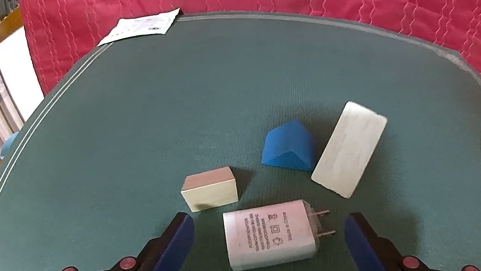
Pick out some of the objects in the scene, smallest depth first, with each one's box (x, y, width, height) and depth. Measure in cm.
1. white power adapter: [223, 200, 112, 71], 10.9 cm
2. small wooden block: [181, 167, 57, 45], 12.9 cm
3. white rectangular block: [311, 102, 77, 96], 14.3 cm
4. blue triangular block: [262, 120, 55, 51], 15.2 cm

